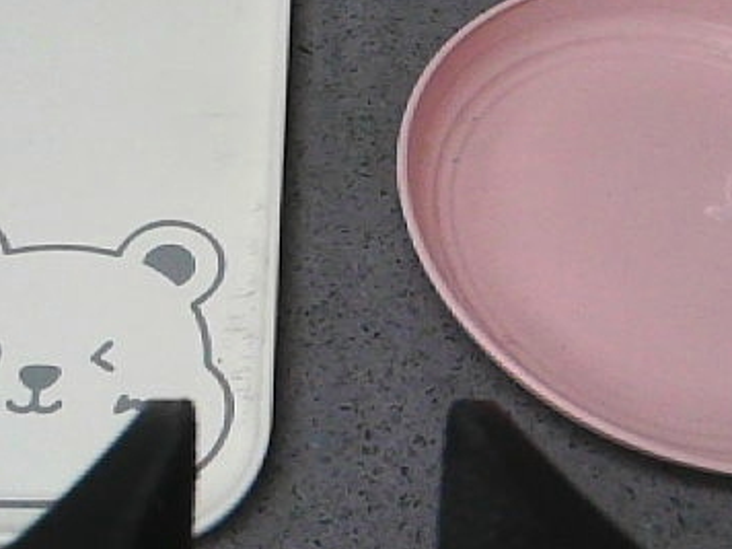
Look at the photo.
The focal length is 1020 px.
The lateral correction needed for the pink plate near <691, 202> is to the right.
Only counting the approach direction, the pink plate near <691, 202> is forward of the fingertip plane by 8.9 in.
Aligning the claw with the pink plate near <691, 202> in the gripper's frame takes 5.1 in right and 1.9 in down.
